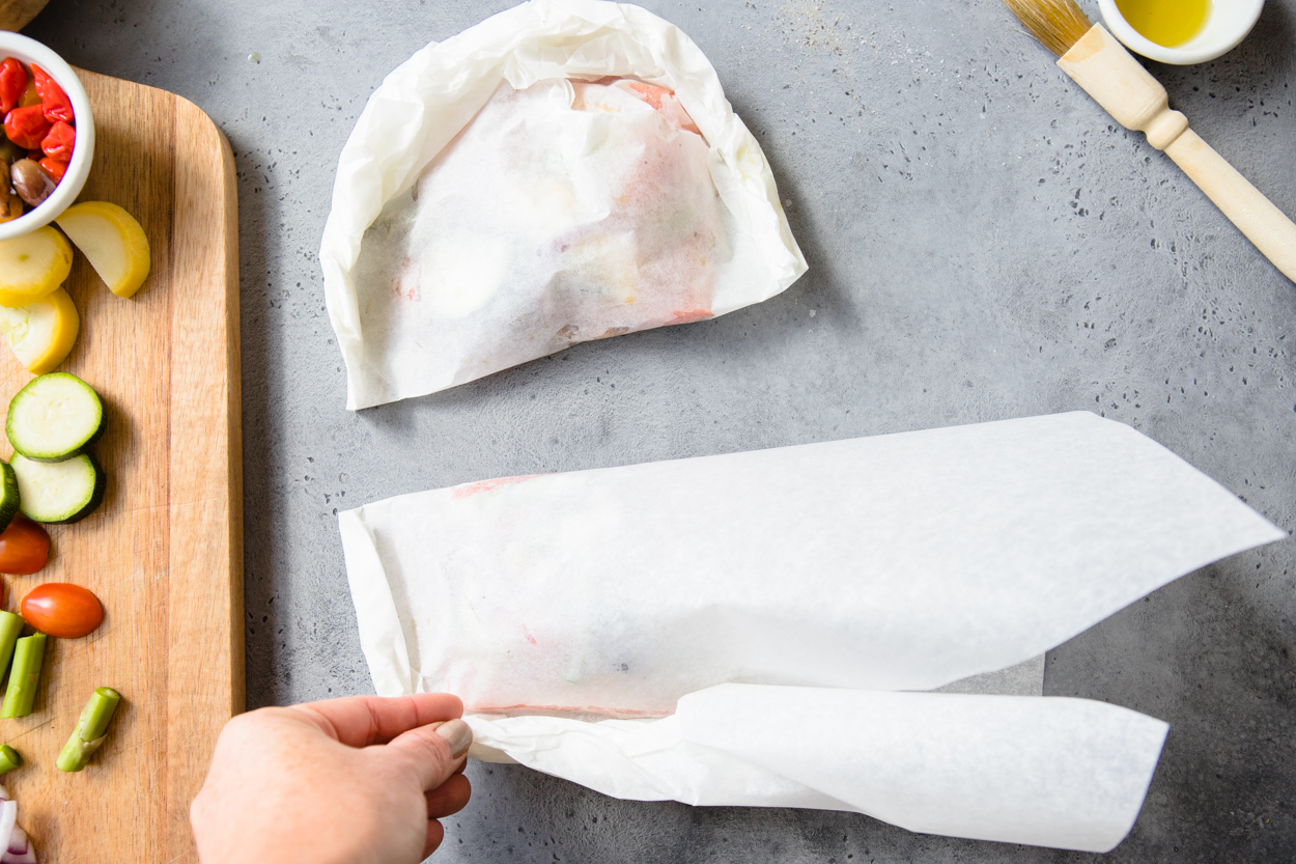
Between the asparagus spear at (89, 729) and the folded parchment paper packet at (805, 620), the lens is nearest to the folded parchment paper packet.
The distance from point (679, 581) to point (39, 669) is 28 centimetres.
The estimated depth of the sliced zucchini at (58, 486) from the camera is 38 centimetres.
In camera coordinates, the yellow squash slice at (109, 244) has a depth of 39 centimetres.
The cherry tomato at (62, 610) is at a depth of 38 centimetres.
